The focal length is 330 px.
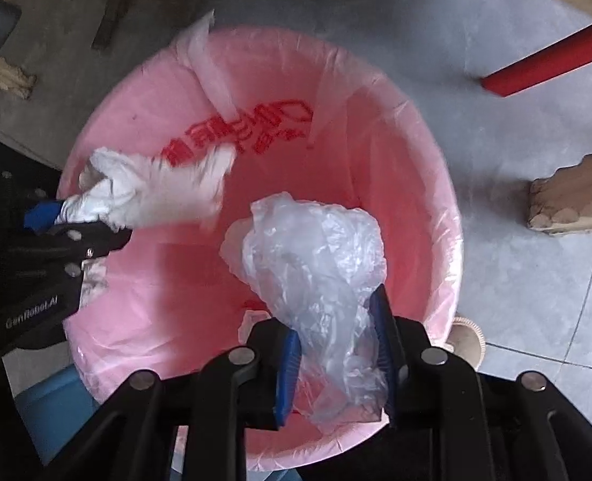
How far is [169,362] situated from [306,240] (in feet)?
0.604

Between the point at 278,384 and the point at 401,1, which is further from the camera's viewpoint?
the point at 401,1

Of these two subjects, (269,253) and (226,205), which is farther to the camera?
(226,205)

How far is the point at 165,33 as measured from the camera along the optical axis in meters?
0.497

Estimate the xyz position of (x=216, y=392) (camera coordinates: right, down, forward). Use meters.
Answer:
(-0.019, 0.034, 0.068)

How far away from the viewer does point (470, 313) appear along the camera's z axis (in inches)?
14.86

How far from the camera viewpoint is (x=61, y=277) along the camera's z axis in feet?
0.321

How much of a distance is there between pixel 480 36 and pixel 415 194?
0.429m

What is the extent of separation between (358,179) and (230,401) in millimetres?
224

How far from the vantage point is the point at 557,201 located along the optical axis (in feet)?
0.916

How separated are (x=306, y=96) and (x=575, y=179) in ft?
0.932

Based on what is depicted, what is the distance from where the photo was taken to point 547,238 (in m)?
0.354

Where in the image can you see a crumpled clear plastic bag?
(312, 250)

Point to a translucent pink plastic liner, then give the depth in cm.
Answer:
[396, 183], 17.8 cm

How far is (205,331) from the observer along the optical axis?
292 millimetres

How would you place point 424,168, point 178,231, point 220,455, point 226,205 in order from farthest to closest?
point 226,205 → point 178,231 → point 424,168 → point 220,455

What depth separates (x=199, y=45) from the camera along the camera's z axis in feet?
0.541

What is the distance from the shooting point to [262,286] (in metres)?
0.104

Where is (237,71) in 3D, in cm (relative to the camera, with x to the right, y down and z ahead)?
(-4.0, -10.6, 18.9)
